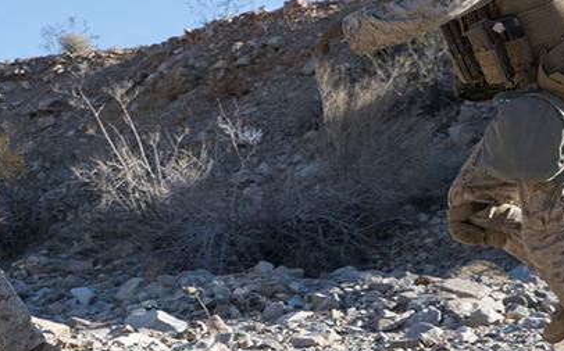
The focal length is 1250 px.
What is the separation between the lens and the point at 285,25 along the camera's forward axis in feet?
50.6

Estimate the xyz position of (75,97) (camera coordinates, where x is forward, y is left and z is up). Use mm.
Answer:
(15507, 2584, 977)

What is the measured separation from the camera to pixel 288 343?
18.9 ft

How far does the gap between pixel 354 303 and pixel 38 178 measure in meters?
5.95

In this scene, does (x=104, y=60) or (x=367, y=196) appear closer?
(x=367, y=196)

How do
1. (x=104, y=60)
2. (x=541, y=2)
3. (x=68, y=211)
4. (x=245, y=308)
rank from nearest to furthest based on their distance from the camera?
(x=541, y=2), (x=245, y=308), (x=68, y=211), (x=104, y=60)

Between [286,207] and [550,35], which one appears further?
[286,207]

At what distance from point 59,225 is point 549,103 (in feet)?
23.4

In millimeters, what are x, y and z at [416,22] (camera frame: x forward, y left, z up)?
(3897, -410, 470)

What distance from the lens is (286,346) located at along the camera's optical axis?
225 inches

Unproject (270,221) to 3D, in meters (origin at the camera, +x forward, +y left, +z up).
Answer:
(8.92, 0.09, -0.33)

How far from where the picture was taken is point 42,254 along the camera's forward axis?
10.0 metres

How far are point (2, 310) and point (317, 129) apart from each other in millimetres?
8140

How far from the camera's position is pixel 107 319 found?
7293 mm

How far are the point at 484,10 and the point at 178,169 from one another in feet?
18.4

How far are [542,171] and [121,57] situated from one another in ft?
44.0

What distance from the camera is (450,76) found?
1225cm

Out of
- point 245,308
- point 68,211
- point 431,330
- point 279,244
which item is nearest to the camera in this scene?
point 431,330

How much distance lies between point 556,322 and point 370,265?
13.7ft

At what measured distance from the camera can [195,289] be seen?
24.8 ft

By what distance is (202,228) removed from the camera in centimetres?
892

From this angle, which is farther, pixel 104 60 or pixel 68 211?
pixel 104 60

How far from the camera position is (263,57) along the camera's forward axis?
14.8 metres
